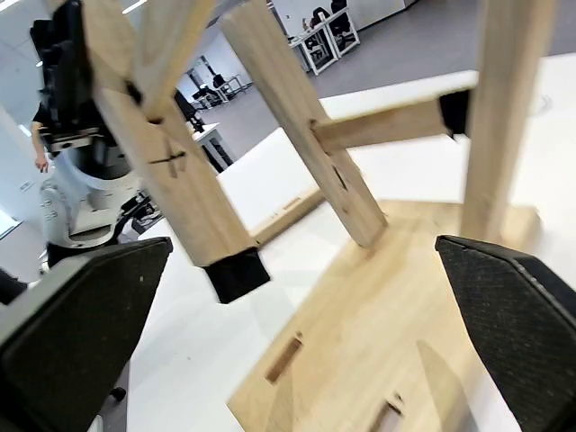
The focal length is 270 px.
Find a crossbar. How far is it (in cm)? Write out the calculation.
Location: (387, 124)
Edge pixels: (390, 106), (398, 141)
Size in pixels = √((398 − 390)² + (141 − 106)²) = 36 px
Real size ≈ 2.3 cm
Distance = focal length × real size / size in pixels = 270 × 2.3 / 36 = 17.2 cm
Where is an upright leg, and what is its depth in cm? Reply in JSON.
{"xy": [499, 117], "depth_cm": 12.6}
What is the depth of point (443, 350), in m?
0.16
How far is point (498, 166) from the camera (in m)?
0.14
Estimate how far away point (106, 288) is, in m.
0.07
